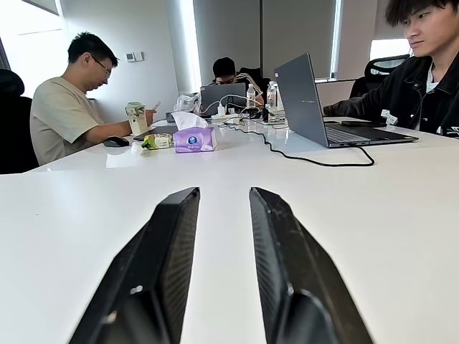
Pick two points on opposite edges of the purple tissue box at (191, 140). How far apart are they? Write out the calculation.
Actual size ~ 12.6 cm
Edge pixels: (173, 141), (215, 139)
Apparent size = sqrt((215 - 173)**2 + (141 - 139)**2) = 42 px
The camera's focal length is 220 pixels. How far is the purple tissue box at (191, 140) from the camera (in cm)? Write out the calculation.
Distance from the camera = focal length * actual size / apparent size = 220 * 12.6 / 42 = 66.0 cm
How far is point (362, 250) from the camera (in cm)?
23.0
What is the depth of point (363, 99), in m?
1.080
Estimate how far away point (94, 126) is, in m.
0.939
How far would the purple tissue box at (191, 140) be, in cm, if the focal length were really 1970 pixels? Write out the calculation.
Distance from the camera = focal length * actual size / apparent size = 1970 * 12.6 / 42 = 591.0 cm
